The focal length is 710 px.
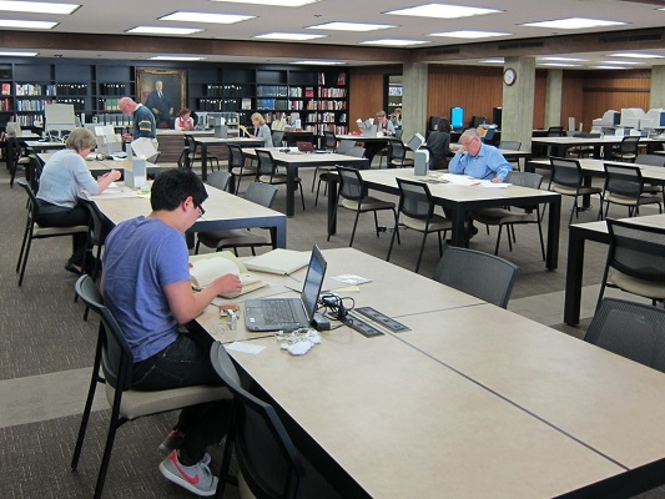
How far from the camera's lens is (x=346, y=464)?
1582 mm

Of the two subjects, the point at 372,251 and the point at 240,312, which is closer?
the point at 240,312

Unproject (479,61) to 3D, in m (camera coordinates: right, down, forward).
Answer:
(3.44, -4.39, 16.54)

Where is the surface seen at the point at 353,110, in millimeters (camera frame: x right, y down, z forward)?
(593, -3888, 19752)

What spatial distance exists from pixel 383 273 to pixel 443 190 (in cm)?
295

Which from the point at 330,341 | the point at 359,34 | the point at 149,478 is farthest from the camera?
the point at 359,34

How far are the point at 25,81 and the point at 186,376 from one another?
15.8 metres

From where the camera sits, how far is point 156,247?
249 centimetres

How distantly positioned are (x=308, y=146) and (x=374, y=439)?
29.0ft

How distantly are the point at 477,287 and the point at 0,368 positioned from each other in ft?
8.87

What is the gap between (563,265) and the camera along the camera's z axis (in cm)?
658

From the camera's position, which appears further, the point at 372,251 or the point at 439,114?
the point at 439,114

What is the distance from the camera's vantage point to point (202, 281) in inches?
116

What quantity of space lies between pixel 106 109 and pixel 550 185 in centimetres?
1181

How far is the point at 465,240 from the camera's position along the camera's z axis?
5956mm

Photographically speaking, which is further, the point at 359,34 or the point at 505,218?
the point at 359,34

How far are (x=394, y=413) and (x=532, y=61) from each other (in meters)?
12.9

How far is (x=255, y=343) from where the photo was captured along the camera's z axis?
236cm

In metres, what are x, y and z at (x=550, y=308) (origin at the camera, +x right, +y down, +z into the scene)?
(1.59, 0.43, 5.16)

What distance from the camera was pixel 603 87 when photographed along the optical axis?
2177 centimetres

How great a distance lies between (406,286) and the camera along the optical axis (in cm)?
310

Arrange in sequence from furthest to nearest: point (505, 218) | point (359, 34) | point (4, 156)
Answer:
point (4, 156)
point (359, 34)
point (505, 218)

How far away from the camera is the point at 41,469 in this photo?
2899 mm
